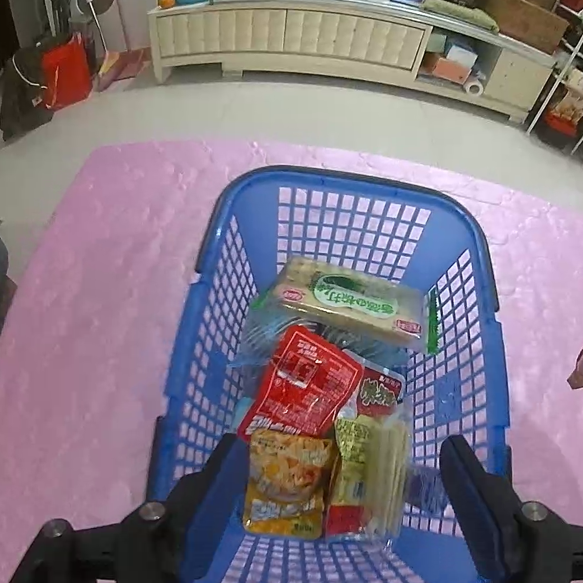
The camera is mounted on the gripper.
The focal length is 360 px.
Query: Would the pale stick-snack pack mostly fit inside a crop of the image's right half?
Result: yes
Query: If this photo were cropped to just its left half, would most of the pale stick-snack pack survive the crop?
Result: no
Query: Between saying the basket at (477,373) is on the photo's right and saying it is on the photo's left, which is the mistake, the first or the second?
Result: the second
